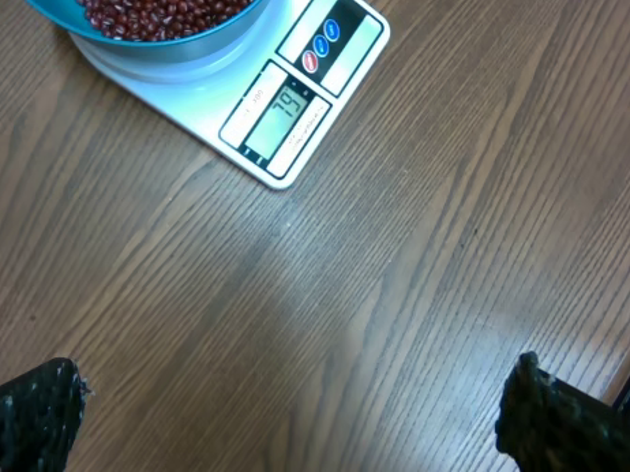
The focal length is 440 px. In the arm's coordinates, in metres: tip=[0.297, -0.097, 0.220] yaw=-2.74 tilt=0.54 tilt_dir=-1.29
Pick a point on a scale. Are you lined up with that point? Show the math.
Scale: pixel (257, 97)
Spot straight below the gripper: (275, 298)
Offset right in the picture ≈ -0.015 m
Offset up in the picture ≈ 0.142 m
Picture right, in the arm's axes = (cos(yaw), sin(yaw)) = (cos(-2.74), sin(-2.74)) = (-0.920, -0.391)
Picture up, in the arm's axes = (-sin(yaw), cos(yaw)) = (0.391, -0.920)
Move = offset right * picture right + offset up * picture up = -0.015 * (-0.920, -0.391) + 0.142 * (0.391, -0.920) = (0.069, -0.125) m
Target = tip + move = (0.297, -0.097) + (0.069, -0.125) = (0.366, -0.222) m
Distance to move = sqrt(0.069^2 + (-0.125)^2) = 0.143 m
Lined up (within 0.02 m)? 0.143 >= 0.02, so no
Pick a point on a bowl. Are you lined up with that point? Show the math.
Bowl: pixel (207, 40)
Spot straight below the gripper: (275, 298)
Offset right in the picture ≈ -0.040 m
Offset up in the picture ≈ 0.149 m
Picture right, in the arm's axes = (cos(yaw), sin(yaw)) = (cos(-2.74), sin(-2.74)) = (-0.920, -0.391)
Picture up, in the arm's axes = (-sin(yaw), cos(yaw)) = (0.391, -0.920)
Move = offset right * picture right + offset up * picture up = -0.040 * (-0.920, -0.391) + 0.149 * (0.391, -0.920) = (0.095, -0.121) m
Target = tip + move = (0.297, -0.097) + (0.095, -0.121) = (0.392, -0.218) m
Distance to move = sqrt(0.095^2 + (-0.121)^2) = 0.154 m
Lined up (within 0.02 m)? 0.154 >= 0.02, so no
